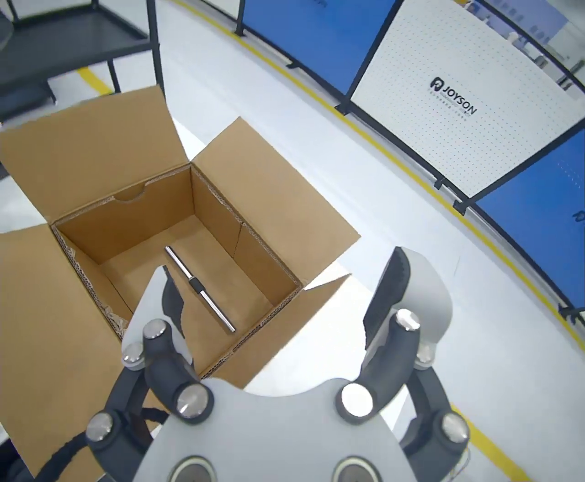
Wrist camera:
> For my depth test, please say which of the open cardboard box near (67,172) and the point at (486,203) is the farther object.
Comparing how far the open cardboard box near (67,172) and the point at (486,203) are from the camera, the farther is the point at (486,203).
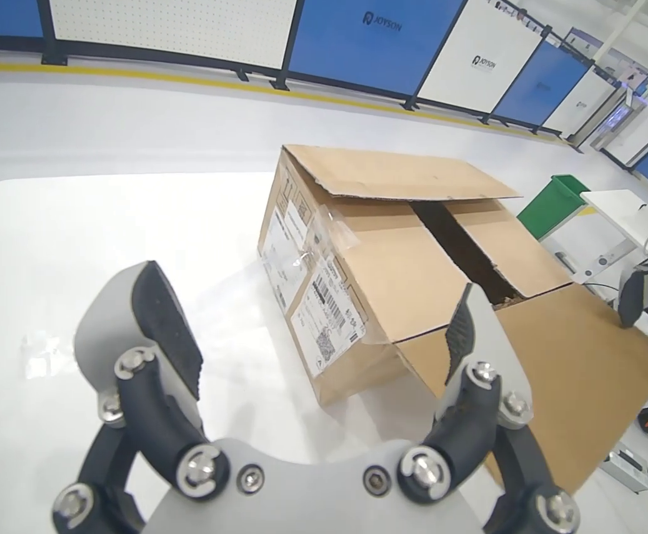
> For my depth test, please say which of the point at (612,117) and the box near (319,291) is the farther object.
Comparing how far the point at (612,117) and the box near (319,291) are from the camera, the farther is the point at (612,117).
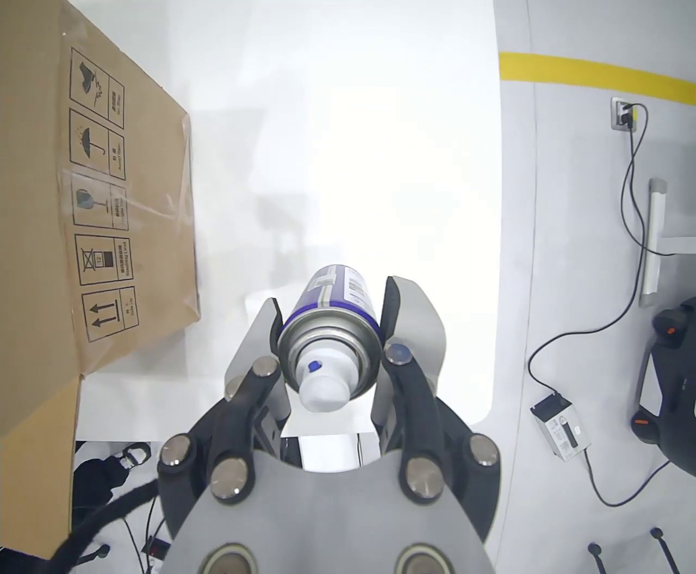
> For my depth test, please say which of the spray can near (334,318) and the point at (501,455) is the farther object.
Comparing how far the spray can near (334,318) and the point at (501,455) are from the camera, the farther is the point at (501,455).
